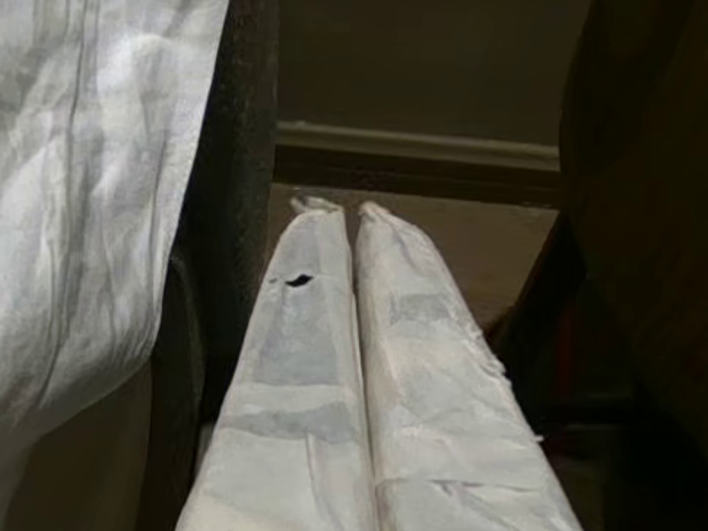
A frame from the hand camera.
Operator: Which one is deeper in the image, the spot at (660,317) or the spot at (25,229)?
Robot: spot at (660,317)
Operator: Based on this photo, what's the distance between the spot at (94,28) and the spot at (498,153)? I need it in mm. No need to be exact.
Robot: 790
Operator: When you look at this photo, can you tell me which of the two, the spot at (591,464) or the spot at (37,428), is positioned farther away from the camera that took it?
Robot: spot at (591,464)
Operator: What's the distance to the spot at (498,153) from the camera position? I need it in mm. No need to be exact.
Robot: 998
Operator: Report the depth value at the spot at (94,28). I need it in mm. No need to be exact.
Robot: 240
